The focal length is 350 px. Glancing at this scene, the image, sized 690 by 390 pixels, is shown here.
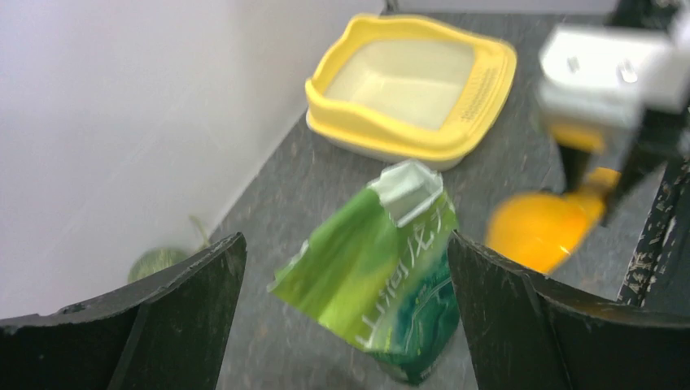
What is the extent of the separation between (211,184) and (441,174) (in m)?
0.486

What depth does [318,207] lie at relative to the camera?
70.1cm

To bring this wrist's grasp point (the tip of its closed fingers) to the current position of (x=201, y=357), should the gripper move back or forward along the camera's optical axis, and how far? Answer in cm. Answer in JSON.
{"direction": "back", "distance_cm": 4.6}

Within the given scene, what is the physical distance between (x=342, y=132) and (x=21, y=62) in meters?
0.478

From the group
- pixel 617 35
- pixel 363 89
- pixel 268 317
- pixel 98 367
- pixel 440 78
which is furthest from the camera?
pixel 363 89

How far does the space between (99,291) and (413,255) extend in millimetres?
618

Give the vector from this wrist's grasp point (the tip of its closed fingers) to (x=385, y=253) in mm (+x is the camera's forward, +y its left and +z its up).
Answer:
(199, -36, -38)

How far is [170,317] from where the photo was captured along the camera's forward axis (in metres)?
0.086

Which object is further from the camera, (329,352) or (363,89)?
(363,89)

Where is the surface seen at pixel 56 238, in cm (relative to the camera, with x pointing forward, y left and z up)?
(57.9, 48.9, -7.1)

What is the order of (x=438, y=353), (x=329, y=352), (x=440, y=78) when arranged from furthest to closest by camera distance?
(x=440, y=78)
(x=329, y=352)
(x=438, y=353)

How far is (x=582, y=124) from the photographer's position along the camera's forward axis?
0.157 m

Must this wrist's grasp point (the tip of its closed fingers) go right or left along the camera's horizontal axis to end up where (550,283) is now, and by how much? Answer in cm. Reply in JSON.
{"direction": "right", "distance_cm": 5.4}

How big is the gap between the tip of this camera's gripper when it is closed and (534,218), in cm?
15.5

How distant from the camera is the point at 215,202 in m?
0.785

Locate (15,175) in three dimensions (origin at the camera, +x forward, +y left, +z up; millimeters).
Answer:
(517, 498, 30)

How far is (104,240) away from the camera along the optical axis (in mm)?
636

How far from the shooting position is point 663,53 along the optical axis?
14.4cm

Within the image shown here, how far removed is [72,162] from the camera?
56.5 centimetres

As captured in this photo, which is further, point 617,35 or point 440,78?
point 440,78

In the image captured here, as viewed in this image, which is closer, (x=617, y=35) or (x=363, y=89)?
(x=617, y=35)

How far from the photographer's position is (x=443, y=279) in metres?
0.419

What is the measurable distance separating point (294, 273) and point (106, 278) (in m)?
0.567

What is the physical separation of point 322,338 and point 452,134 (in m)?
0.382

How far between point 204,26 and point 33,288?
54.0 cm

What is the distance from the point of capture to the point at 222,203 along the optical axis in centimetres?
80.0

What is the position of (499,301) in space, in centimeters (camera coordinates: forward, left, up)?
(9.8, -4.2, -3.0)
